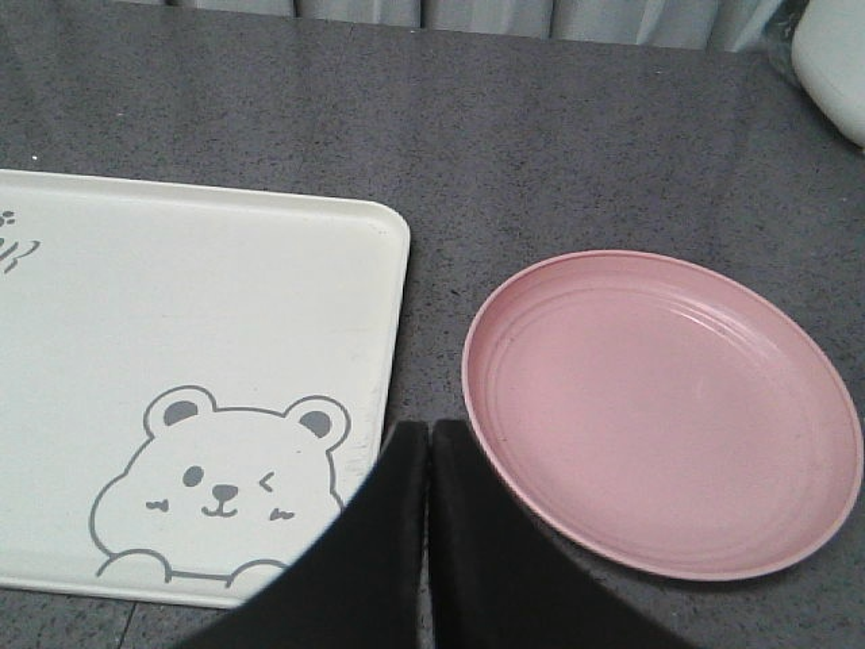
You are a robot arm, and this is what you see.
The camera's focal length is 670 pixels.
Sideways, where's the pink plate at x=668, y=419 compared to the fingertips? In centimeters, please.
12.7cm right
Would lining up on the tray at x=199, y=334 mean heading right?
No
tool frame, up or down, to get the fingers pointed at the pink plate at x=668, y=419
Down
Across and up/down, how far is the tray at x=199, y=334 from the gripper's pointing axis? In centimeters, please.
12.9cm left, 8.3cm down
